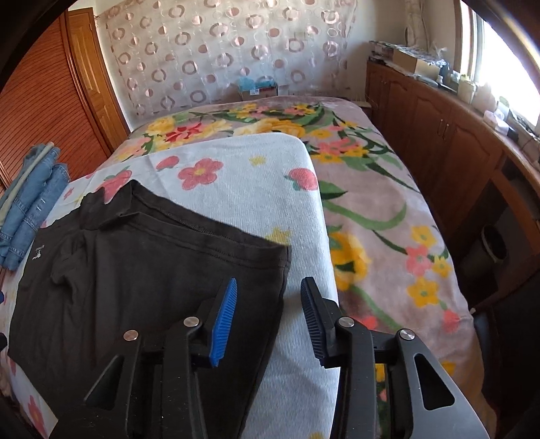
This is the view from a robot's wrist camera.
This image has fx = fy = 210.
the pants at (x=135, y=270) range from camera = 15.8 centimetres
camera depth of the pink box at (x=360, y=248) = no pink box in this image
flowered blanket position in the image = (x=371, y=209)
